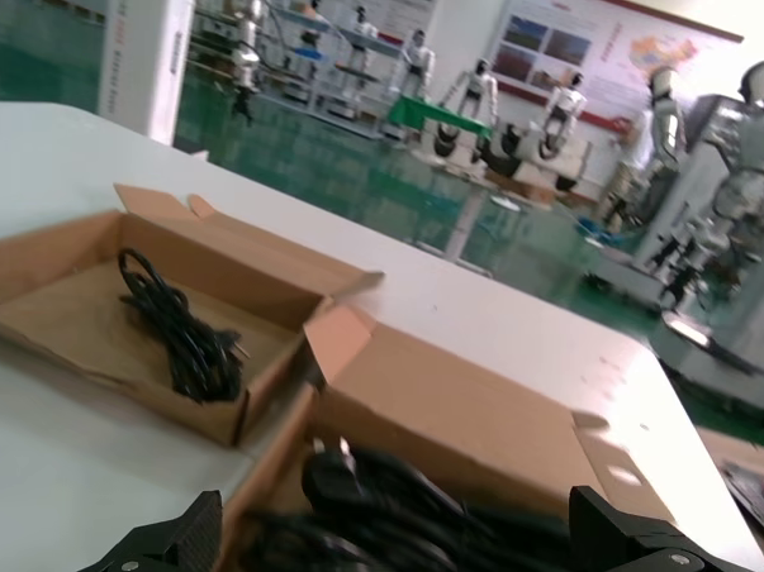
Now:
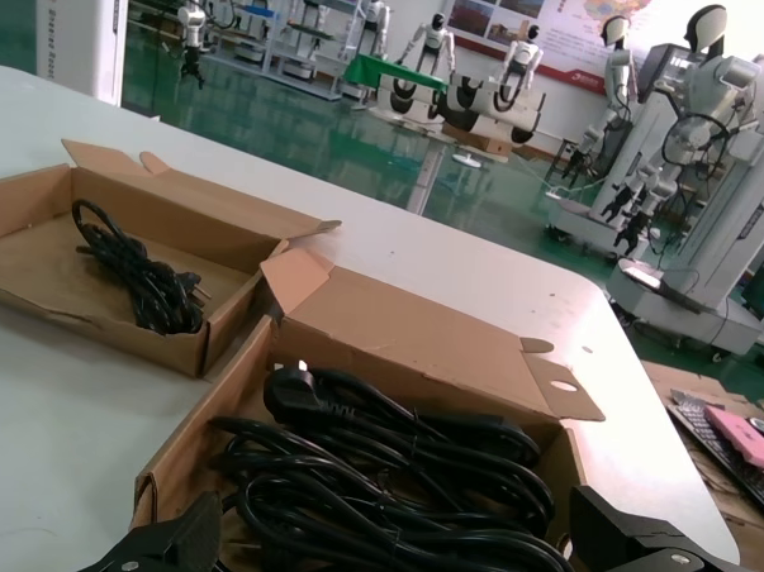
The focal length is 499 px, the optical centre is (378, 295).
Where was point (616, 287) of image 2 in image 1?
[660, 342]
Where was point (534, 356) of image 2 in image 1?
[587, 434]
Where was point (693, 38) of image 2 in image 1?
[747, 92]
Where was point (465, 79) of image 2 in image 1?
[510, 126]
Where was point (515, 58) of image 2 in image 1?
[557, 104]
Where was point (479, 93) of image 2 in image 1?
[524, 141]
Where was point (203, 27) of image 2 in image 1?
[255, 68]
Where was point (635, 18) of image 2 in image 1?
[681, 68]
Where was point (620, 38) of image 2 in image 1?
[667, 89]
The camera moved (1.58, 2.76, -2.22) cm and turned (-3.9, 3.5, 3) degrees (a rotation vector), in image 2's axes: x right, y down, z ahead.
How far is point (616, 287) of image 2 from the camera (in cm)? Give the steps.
In image 1: (660, 342)
Lens distortion: small
Without the rotation = (660, 342) rotated by (3.9, -3.5, -3) degrees = (621, 293)
Disparity in y = 293 - 287 = 6 px, too small to triangulate
Estimated depth ≈ 219.9 cm
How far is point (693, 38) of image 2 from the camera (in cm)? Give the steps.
In image 1: (747, 92)
Lens distortion: small
Without the rotation = (747, 92) rotated by (3.9, -3.5, -3) degrees = (701, 42)
Disparity in x = 701 - 693 = 8 px, too small to triangulate
Estimated depth ≈ 191.2 cm
